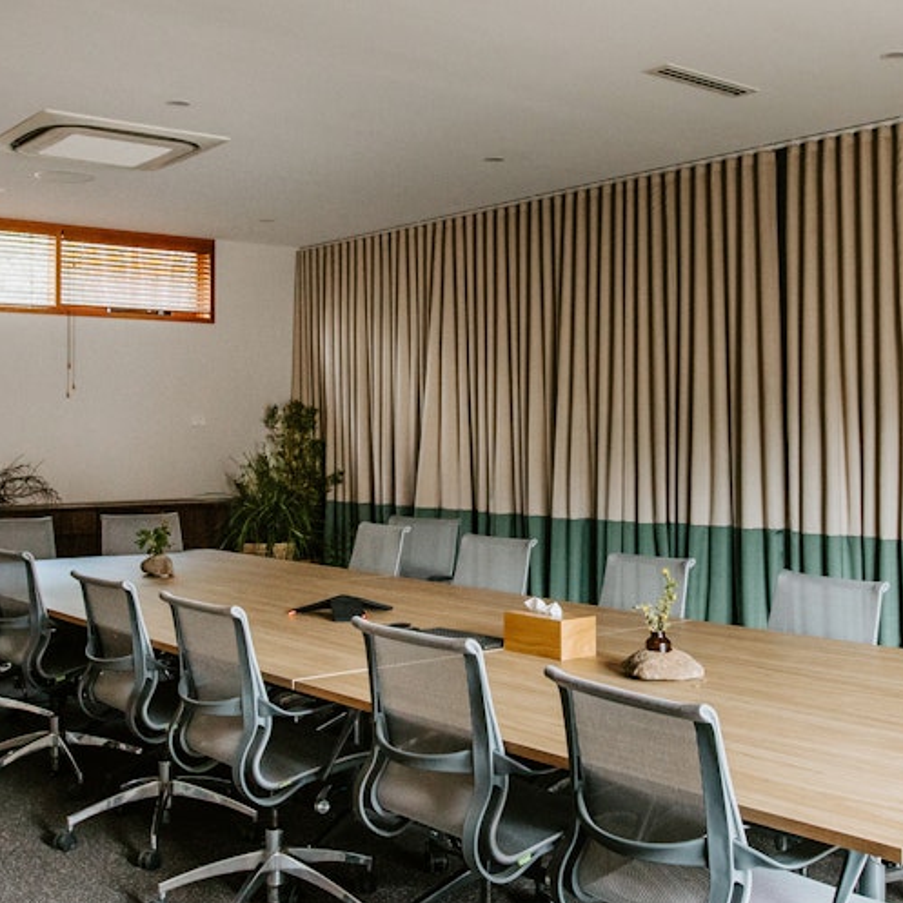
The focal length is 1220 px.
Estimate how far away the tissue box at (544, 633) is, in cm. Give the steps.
Edges: (503, 633), (597, 640)
Actual size ≈ 29.1 cm
Size in pixels = sqrt((597 - 503)^2 + (640 - 633)^2) = 94 px
Distance from the camera = focal length * actual size / size in pixels = 1220 * 29.1 / 94 = 377.7 cm
